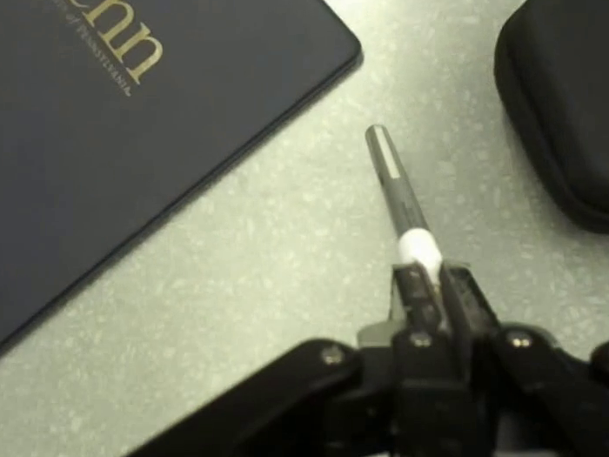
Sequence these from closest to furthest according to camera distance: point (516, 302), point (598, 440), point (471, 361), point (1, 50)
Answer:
point (598, 440), point (471, 361), point (516, 302), point (1, 50)

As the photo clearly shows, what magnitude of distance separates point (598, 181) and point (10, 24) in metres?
0.291

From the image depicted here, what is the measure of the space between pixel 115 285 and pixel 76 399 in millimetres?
55

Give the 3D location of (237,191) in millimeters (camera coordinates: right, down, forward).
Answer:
(-32, -17, 303)

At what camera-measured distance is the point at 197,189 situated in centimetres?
30.5

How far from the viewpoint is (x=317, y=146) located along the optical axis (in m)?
0.300

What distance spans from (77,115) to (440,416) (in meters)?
0.272

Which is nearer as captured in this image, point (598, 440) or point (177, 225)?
point (598, 440)

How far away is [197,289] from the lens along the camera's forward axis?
29.6cm

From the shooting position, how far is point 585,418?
0.313ft

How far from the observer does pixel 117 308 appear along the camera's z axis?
0.992ft

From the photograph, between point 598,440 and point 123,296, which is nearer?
point 598,440

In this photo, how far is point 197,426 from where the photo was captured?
0.101 metres

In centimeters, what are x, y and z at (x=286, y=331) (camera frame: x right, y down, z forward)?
(-0.8, 4.6, 28.4)

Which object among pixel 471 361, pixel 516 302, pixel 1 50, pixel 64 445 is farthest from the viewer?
pixel 1 50

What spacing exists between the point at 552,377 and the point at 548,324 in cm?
16.4

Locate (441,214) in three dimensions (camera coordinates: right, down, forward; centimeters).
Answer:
(6.1, -0.6, 28.2)

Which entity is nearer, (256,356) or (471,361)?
(471,361)

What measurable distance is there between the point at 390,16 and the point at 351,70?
0.032 m

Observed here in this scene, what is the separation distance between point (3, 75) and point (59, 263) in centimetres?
10.4

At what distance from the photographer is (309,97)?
303 mm

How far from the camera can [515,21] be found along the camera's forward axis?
247 mm

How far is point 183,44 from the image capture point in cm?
31.6
